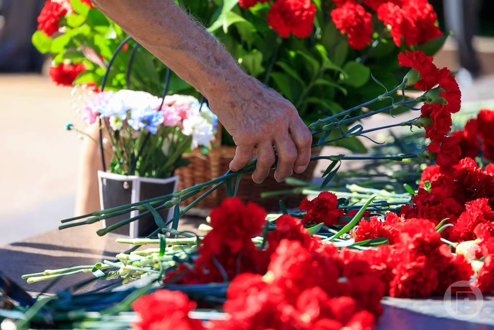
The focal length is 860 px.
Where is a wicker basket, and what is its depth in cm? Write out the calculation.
Pixel: (246, 186)
Endpoints: (177, 169), (303, 196)
Apparent size = √((303 − 177)² + (196 − 169)²) = 129 px
Real size ≈ 23.6 cm
Distance from the camera = focal length × real size ÷ apparent size = 860 × 23.6 ÷ 129 = 157.3 cm
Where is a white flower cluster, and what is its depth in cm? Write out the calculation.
Pixel: (153, 113)
Endpoints: (86, 103), (216, 122)
Apparent size = √((216 − 86)² + (122 − 103)²) = 131 px
Real size ≈ 20.8 cm
Distance from the camera = focal length × real size ÷ apparent size = 860 × 20.8 ÷ 131 = 136.5 cm
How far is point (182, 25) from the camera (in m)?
1.045
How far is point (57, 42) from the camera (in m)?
1.672
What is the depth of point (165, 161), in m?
1.387
